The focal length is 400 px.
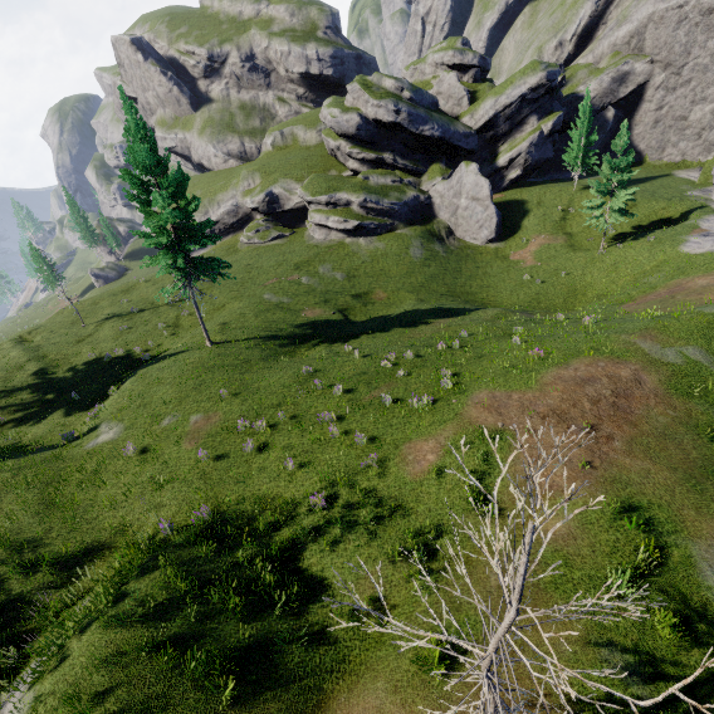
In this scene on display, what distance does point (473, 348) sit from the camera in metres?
24.4

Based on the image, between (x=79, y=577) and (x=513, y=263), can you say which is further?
(x=513, y=263)

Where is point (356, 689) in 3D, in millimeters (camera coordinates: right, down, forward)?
(-13, 7811, 9566)

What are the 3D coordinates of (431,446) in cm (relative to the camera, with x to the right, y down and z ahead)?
(294, 351, 1582)

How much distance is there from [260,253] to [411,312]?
22256 millimetres

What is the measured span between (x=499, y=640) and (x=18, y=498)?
2138 centimetres

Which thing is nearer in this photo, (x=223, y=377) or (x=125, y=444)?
(x=125, y=444)

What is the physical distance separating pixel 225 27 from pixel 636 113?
62931 millimetres

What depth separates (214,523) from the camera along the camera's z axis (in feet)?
48.8

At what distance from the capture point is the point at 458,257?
4476 cm

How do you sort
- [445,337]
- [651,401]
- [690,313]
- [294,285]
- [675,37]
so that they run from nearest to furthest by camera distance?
[651,401]
[690,313]
[445,337]
[294,285]
[675,37]

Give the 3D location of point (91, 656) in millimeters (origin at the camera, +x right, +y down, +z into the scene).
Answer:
(-6649, 7490, 10164)

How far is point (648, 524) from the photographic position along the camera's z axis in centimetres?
1144

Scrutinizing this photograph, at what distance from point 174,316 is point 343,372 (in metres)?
21.0

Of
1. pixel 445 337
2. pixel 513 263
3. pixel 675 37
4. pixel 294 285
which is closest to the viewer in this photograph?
pixel 445 337

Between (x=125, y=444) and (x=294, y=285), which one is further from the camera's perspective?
(x=294, y=285)

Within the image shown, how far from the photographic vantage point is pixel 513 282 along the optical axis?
3984 centimetres

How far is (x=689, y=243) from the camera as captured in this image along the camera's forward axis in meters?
31.3

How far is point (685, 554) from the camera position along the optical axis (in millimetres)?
10624

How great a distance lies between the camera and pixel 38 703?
9.42 metres

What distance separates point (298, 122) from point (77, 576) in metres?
60.5

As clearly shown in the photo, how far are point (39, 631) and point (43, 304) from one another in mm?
85684

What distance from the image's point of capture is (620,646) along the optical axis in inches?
352
